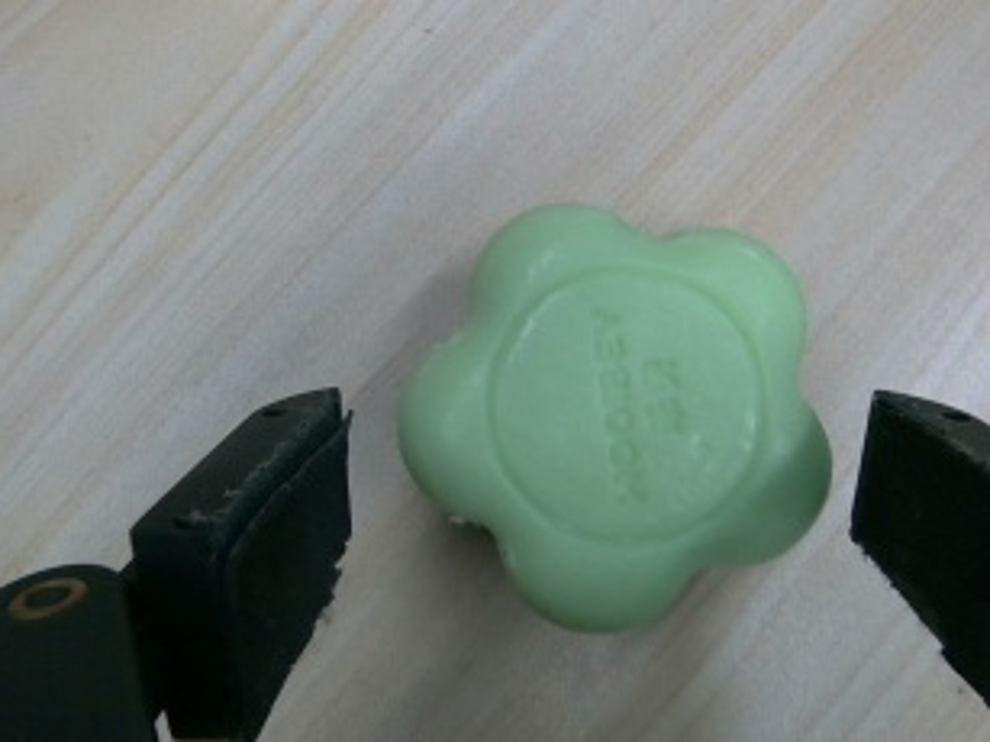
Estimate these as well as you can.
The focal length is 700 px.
For the green flower-shaped soap at [611, 430], the width is 5.8 cm.
